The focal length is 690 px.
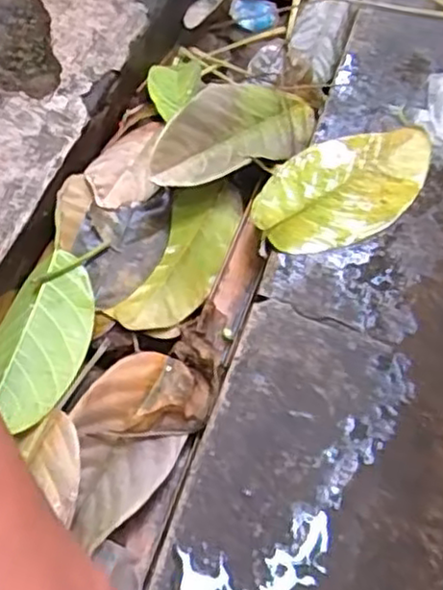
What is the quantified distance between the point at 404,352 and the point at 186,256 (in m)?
0.211

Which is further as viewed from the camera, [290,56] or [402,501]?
[290,56]

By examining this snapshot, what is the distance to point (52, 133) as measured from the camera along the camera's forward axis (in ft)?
2.162

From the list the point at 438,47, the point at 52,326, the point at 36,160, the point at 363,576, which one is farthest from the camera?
the point at 438,47

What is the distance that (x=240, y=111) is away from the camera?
2.367 feet

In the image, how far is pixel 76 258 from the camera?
2.047 ft

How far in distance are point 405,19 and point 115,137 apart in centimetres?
36.9

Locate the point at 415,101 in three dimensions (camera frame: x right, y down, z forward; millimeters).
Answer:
(200, -202, 719)

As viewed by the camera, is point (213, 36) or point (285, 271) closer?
point (285, 271)

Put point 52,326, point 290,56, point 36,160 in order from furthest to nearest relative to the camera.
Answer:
point 290,56 > point 36,160 > point 52,326

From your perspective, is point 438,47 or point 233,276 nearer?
point 233,276

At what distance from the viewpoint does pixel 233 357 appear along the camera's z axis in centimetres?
55.9

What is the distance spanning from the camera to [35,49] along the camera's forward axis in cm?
71.6

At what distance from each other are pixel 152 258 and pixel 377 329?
0.210 m

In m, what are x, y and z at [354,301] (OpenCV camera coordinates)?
(0.110, 0.004, 0.588)

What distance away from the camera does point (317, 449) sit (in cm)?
51.7

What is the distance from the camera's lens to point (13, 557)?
10.63 inches

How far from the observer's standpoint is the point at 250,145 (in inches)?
27.70

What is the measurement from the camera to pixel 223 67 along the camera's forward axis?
0.851 metres

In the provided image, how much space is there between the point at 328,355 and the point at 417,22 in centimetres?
46.5

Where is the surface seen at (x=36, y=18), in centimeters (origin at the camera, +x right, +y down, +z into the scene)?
(-20.6, -30.7, 74.1)

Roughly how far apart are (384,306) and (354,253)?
58 mm

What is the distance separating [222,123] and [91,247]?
0.630ft
